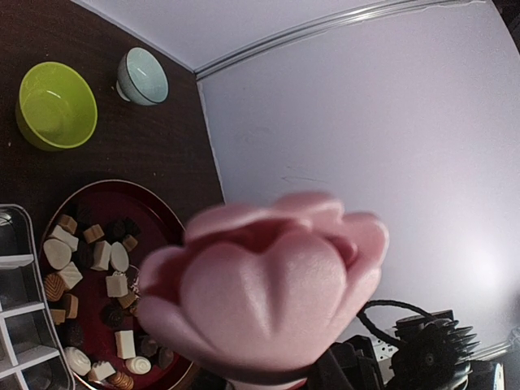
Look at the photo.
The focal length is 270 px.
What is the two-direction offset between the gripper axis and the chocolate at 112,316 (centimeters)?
left 18.9 cm, then down 15.2 cm
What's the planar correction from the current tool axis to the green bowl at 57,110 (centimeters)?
left 27.4 cm, then up 8.5 cm
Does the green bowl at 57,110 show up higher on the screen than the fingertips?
yes
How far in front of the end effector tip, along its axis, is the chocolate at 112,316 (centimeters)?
roughly 12.9 cm
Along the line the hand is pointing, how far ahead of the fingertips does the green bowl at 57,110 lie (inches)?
roughly 8.9 in
